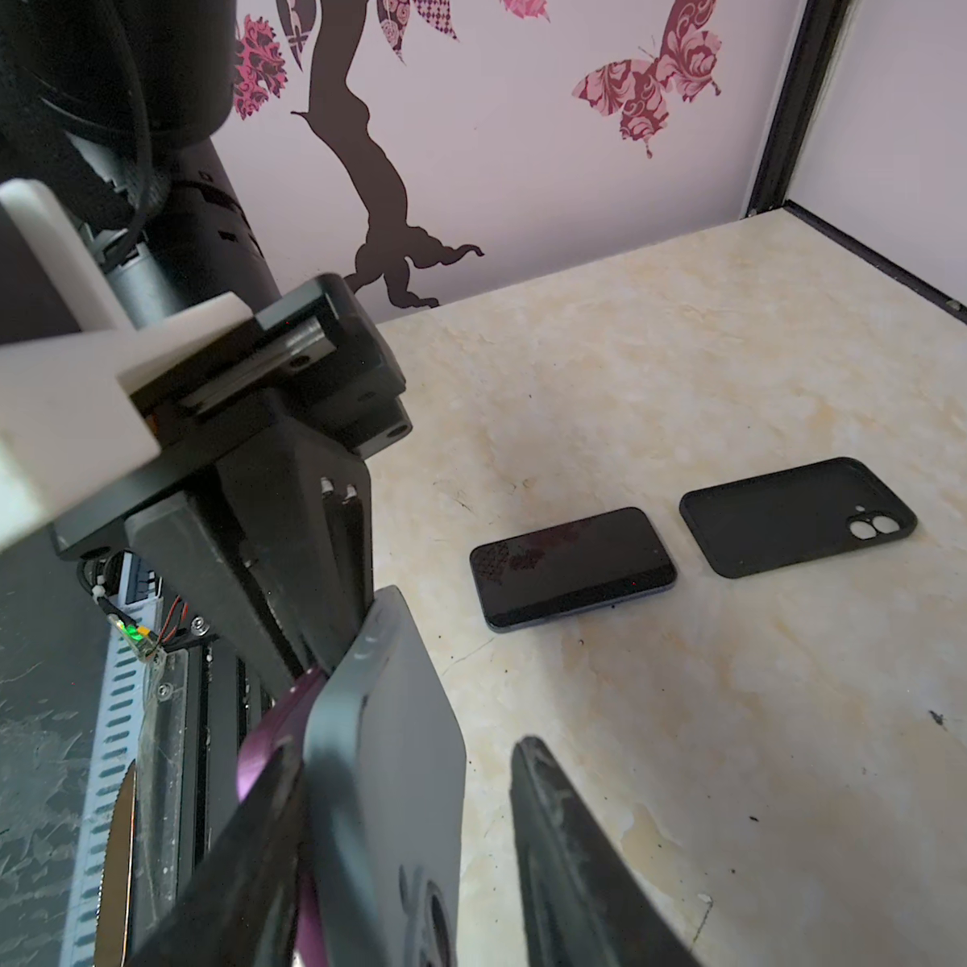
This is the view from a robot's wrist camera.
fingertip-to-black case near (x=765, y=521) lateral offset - right 28.3 cm
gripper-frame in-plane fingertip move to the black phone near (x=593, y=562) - right 14.8 cm, down 16.8 cm
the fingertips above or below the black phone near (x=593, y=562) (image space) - below
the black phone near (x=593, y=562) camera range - 42.0 cm
